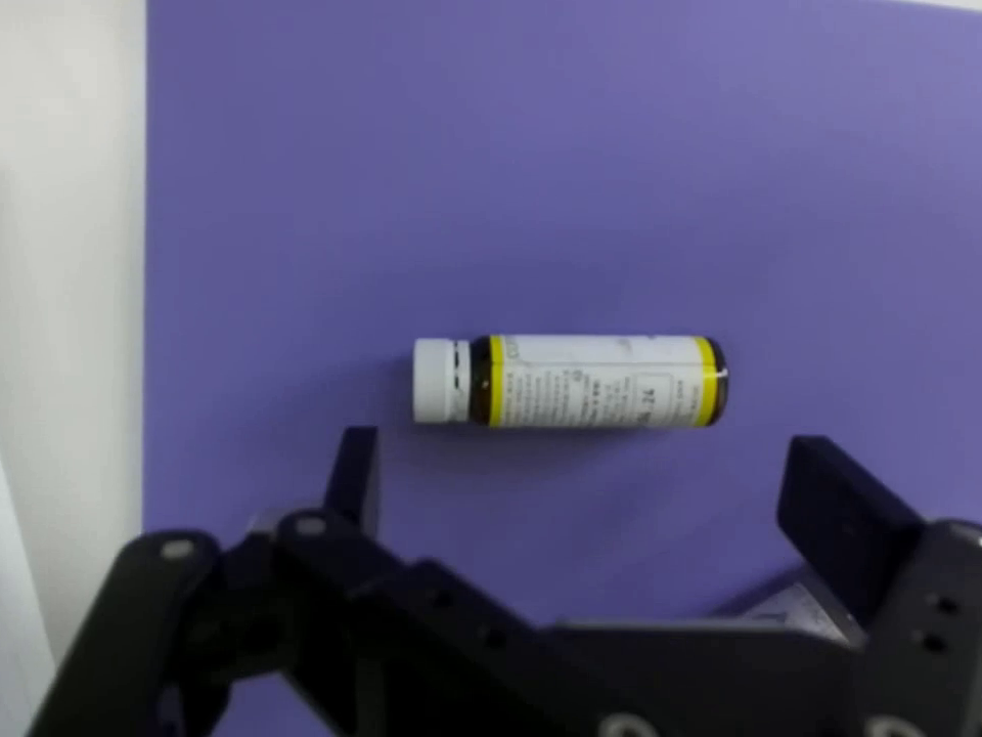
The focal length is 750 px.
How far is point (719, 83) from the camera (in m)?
0.195
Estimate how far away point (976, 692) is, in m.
0.077
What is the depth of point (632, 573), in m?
0.232
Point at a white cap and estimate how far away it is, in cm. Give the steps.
Location: (443, 380)
Endpoints: (441, 339), (441, 422)
Span in the image = 422 - 339 = 83 px
True span: about 2.1 cm
Distance = focal length * true span / span in the image = 750 * 2.1 / 83 = 19.0 cm
